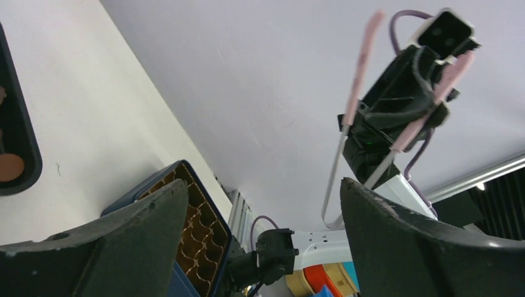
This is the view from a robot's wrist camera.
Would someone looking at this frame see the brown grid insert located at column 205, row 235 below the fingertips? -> Yes.
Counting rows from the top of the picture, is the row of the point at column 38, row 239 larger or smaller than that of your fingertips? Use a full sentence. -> The row number is larger for the point at column 38, row 239.
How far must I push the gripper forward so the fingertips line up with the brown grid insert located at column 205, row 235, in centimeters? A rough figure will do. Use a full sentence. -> Along where the gripper points, the separation between its tips and the brown grid insert located at column 205, row 235 is 10 centimeters.
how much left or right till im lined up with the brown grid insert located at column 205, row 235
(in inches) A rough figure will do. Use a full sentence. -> The off-center distance of the brown grid insert located at column 205, row 235 from the gripper centerline is 4 inches left.
